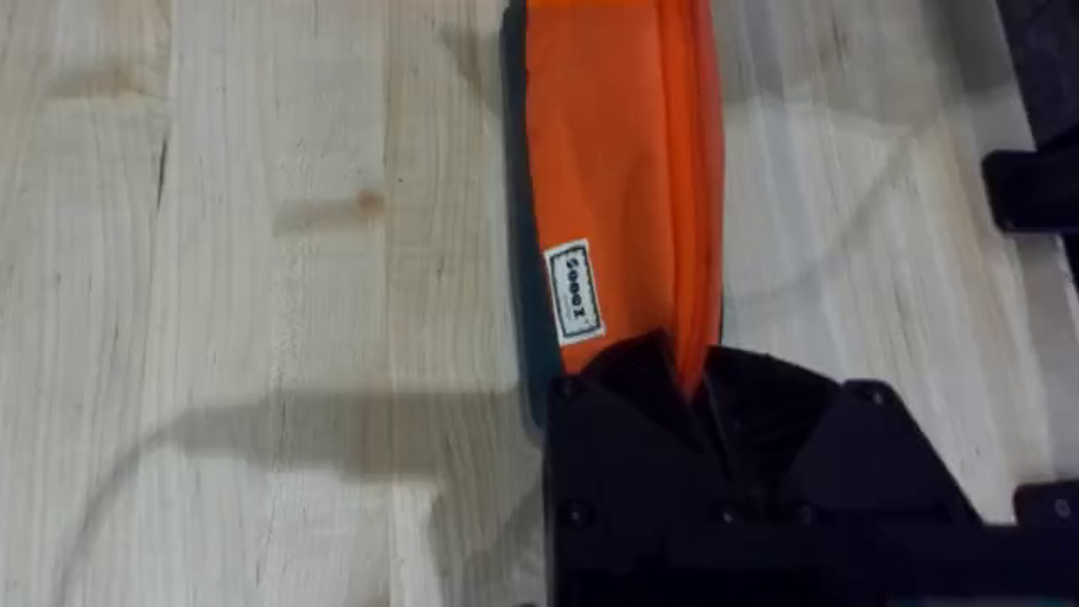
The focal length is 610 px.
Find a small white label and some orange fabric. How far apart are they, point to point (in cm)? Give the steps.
Small white label: at (575, 297), depth: about 21.5 cm
Orange fabric: at (624, 76), depth: about 19.7 cm
Offset in the image plane: about 7.2 cm
Depth offset = 21.5 - 19.7 = 1.8 cm
Straight-line distance = sqrt(offset in the image plane^2 + depth offset^2) = sqrt(7.2^2 + 1.8^2) = 7.4 cm
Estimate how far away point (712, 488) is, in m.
0.132
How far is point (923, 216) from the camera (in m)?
0.322
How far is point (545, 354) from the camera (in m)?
0.264
